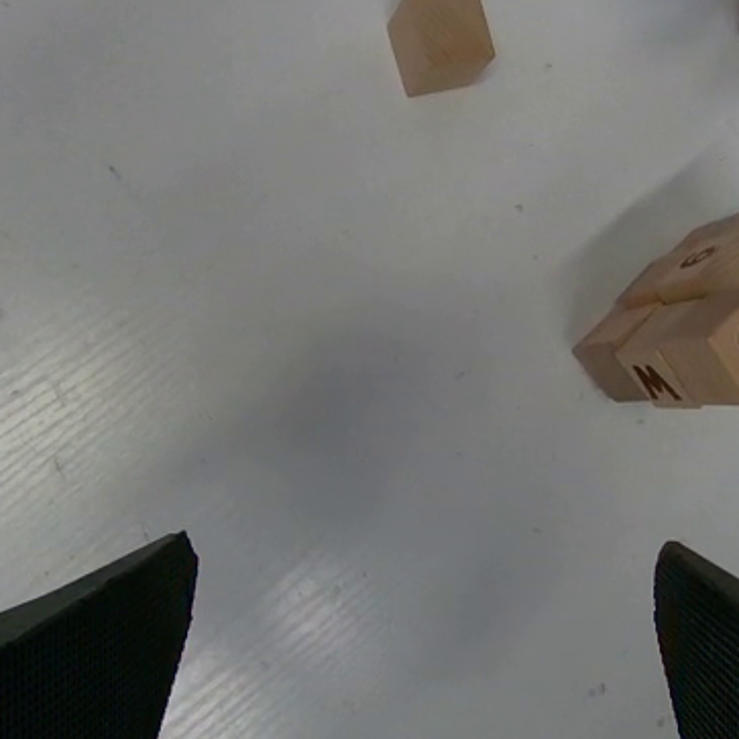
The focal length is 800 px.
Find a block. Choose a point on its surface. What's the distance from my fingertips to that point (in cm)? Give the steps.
Where the fingertips would meet: at (419, 552), depth ≈ 14.9 cm
Block: at (442, 43), depth ≈ 30.2 cm
Ahead = object depth - fingertip depth = 30.2 - 14.9 = 15.3 cm
Right of the fingertips ≈ 0.3 cm
Down from the fingertips ≈ -17.6 cm
Distance = sqrt(ahead^2 + right^2 + down^2) = sqrt(15.3^2 + 0.3^2 + (-17.6)^2) = 23.3 cm
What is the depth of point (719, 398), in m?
0.279
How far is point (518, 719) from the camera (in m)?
0.361
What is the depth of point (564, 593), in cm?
36.5
